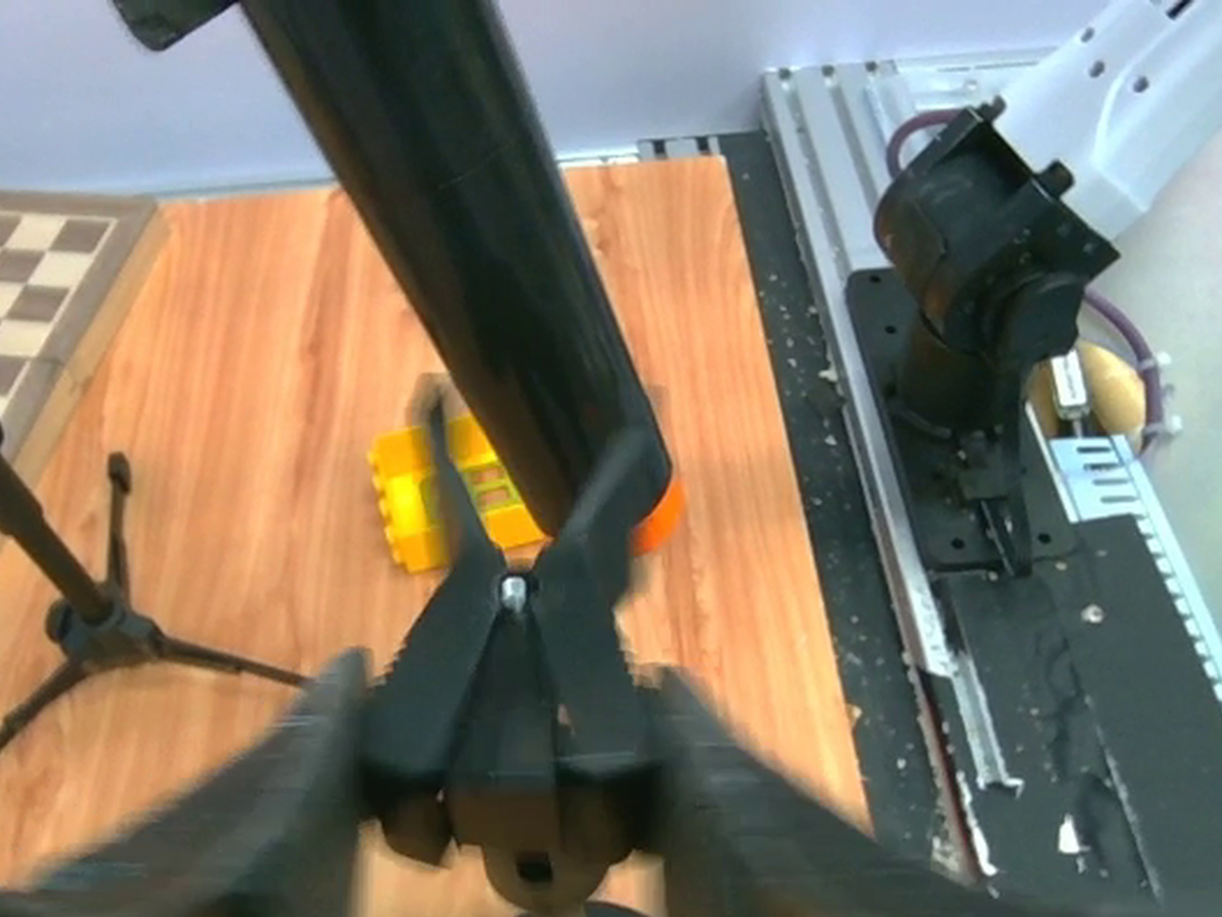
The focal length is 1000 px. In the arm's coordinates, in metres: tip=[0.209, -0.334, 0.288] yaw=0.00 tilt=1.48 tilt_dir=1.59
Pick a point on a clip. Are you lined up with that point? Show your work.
Clip: at (524, 607)
Where the gripper would land, going straight down: (513, 682)
Offset right in the picture ~ 0.004 m
Offset up in the picture ~ 0.004 m
Picture right, in the arm's axes = (cos(yaw), sin(yaw)) = (cos(0.00), sin(0.00)) = (1.000, 0.000)
Picture up, in the arm's axes = (-sin(yaw), cos(yaw)) = (0.000, 1.000)
Move = offset right * picture right + offset up * picture up = 0.004 * (1.000, 0.000) + 0.004 * (0.000, 1.000) = (0.004, 0.004) m
Goal = tip + move = (0.209, -0.334) + (0.004, 0.004) = (0.213, -0.330) m
Distance to move = sqrt(0.004**2 + 0.004**2) = 0.006 m
Lined up (within 0.02 m)? 0.006 < 0.02, so yes
